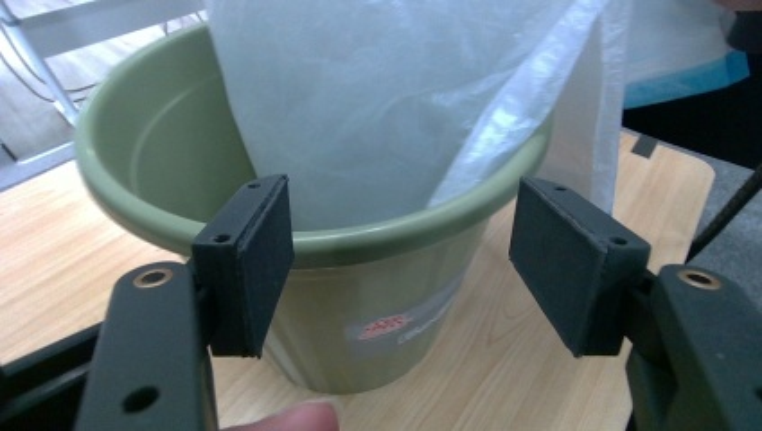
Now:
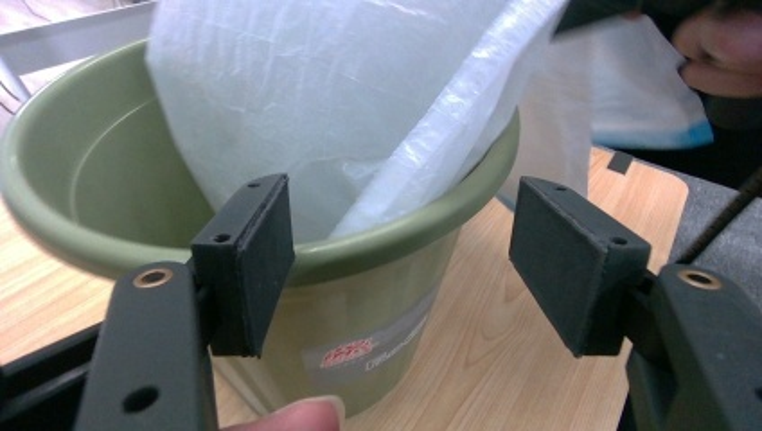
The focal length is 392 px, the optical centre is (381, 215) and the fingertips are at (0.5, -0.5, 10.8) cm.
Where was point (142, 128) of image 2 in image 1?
[204, 103]
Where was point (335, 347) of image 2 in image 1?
[374, 320]
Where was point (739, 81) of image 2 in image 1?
out of view
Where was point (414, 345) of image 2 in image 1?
[442, 322]
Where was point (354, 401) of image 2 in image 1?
[385, 372]
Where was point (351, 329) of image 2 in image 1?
[387, 305]
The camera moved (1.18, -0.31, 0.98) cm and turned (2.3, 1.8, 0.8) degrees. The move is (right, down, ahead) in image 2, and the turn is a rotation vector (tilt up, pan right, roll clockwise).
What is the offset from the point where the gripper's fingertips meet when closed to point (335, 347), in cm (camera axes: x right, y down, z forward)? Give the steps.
Match in image 1: (374, 320)
Lens distortion: small
Corrected for the turn = (374, 320) rotated by (-2.3, -1.8, -0.8) degrees = (363, 337)
Parallax in x = 363 − 335 = 28 px
Pixels from centre = 363 − 381 = -18 px
Depth = (focal length × move right − pixels from centre × move ahead) ÷ parallax = (392 × 1.18 − (-18) × 0.98) ÷ 28 = (462.56 − (-17.64)) ÷ 28 = 480.2 ÷ 28 = 17.1 cm
Right of the camera = (x − centre x) × depth ÷ focal length = (335 − 381) × 17.1 ÷ 392 = -2.0 cm
Down from the camera = (y − centre y) × depth ÷ focal length = (347 − 215) × 17.1 ÷ 392 = 5.8 cm
Offset = (right, down, depth) − fingertips = (-2.0, 5.8, 17.1) − (0.5, -0.5, 10.8) = (-2.5, 6.3, 6.3) cm
If I closed now, would that point be between the fingertips? no
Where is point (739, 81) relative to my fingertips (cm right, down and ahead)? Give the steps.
Match in image 1: out of view, so can't triangulate
Depth by eye ≈ 16.4 cm
Right of the camera ≈ 15.2 cm
Down from the camera ≈ -5.7 cm
Offset = (right, down, depth) − fingertips = (15.2, -5.7, 16.4) − (0.5, -0.5, 10.8) = (14.7, -5.2, 5.6) cm
If I closed now, would that point be between the fingertips? no
